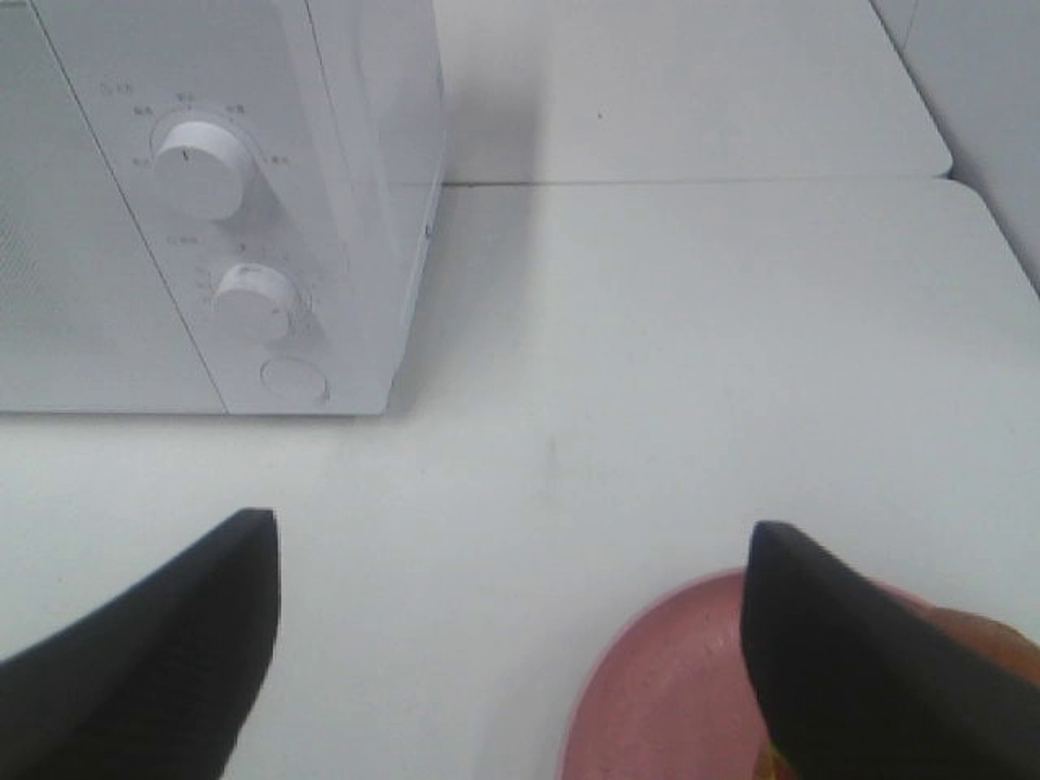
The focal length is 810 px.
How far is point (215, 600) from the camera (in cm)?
9.4
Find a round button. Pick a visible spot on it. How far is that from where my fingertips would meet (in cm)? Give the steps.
Where the fingertips would meet: pixel (553, 633), depth ≈ 11.6 cm
Round button: pixel (203, 169), depth ≈ 32.6 cm
Ahead = object depth − fingertip depth = 32.6 − 11.6 = 21.0 cm
Right of the fingertips ≈ -13.1 cm
Down from the fingertips ≈ -11.5 cm
Total distance = √(ahead² + right² + down²) = √(21.0² + (-13.1)² + (-11.5)²) = 27.3 cm
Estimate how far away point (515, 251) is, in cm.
56.6
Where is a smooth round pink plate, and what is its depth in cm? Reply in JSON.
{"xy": [667, 710], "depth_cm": 34.4}
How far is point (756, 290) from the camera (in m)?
0.511
